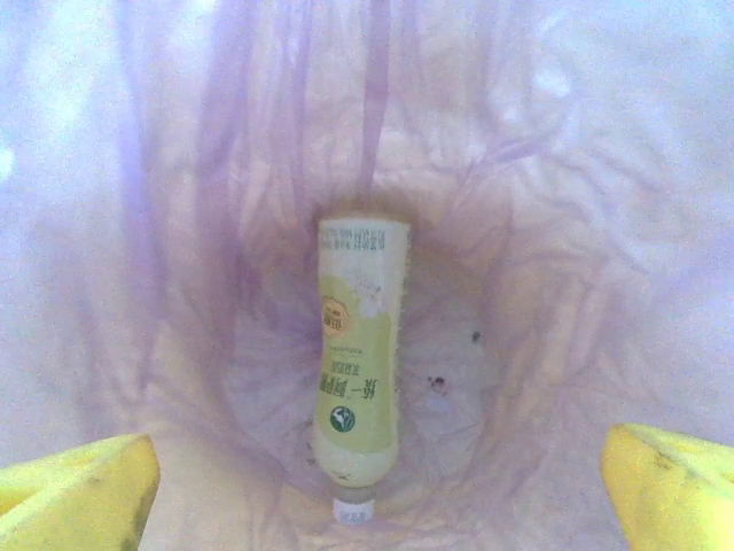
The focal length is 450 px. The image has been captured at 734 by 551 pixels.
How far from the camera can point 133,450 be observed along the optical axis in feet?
0.289

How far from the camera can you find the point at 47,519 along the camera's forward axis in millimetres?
65

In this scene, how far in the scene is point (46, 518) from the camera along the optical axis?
6.5 cm

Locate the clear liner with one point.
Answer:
(572, 230)

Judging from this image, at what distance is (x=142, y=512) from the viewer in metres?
0.088

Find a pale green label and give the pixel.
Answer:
[359,367]
